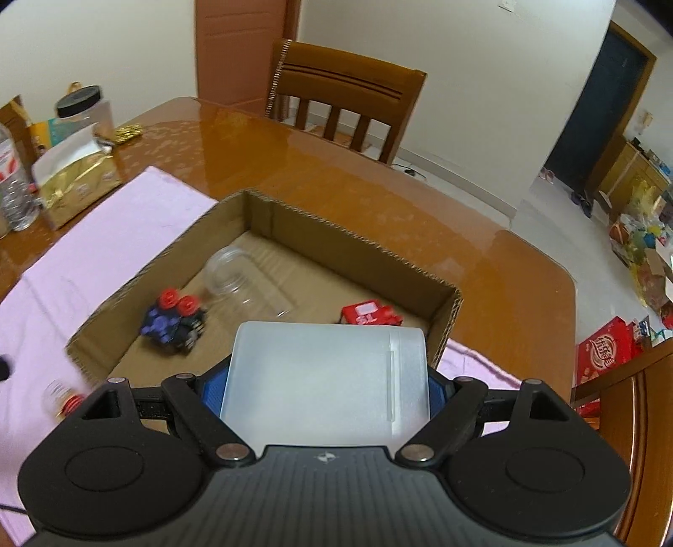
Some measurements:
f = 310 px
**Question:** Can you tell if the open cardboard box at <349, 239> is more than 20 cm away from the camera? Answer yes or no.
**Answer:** yes

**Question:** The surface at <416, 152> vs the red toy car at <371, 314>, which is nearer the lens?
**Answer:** Looks like the red toy car at <371, 314>.

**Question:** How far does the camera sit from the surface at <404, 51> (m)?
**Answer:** Estimated at 1.420 m.

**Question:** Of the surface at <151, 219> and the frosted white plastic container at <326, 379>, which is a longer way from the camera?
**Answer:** The surface at <151, 219>, by depth.

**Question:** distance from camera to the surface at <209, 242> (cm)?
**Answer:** Its depth is about 31.2 cm.

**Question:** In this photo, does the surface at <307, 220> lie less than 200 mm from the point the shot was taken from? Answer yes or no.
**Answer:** no

